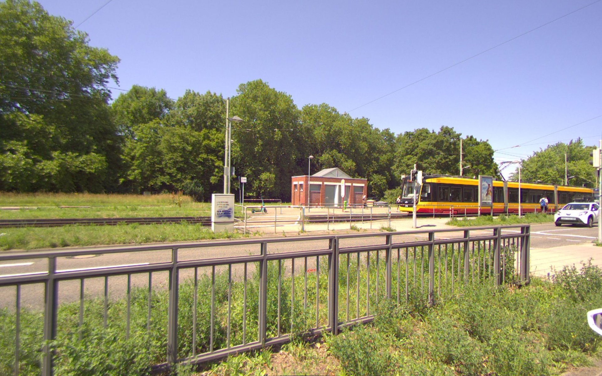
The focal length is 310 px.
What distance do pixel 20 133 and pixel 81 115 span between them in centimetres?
1140

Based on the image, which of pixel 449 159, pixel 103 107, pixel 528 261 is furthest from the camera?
pixel 449 159

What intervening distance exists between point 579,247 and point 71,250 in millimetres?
14060

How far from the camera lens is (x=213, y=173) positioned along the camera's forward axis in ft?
168

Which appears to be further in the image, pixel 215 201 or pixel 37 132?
pixel 37 132

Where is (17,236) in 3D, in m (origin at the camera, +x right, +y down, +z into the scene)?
(-7.57, 1.16, 8.17)

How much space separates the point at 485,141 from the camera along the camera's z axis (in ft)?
242

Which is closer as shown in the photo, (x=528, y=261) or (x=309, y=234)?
(x=528, y=261)

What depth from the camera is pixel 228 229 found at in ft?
37.2

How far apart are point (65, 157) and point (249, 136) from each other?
27.1 m

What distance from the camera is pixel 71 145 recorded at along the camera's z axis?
38424 mm

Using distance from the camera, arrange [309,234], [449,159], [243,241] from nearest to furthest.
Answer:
1. [243,241]
2. [309,234]
3. [449,159]

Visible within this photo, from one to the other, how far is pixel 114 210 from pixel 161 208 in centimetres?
266

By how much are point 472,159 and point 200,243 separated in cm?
6991

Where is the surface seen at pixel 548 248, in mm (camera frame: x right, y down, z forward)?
(6817, 1545, 8578)

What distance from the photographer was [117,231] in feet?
31.9

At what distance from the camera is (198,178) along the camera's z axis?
53293 mm

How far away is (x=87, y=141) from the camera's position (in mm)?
38285

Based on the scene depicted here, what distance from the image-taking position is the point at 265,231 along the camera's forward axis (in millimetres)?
12112

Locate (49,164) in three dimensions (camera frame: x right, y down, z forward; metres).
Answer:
(-26.67, -2.65, 32.45)

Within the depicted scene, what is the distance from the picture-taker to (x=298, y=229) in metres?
12.8

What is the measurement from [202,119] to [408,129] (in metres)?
42.9

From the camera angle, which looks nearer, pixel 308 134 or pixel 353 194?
pixel 353 194
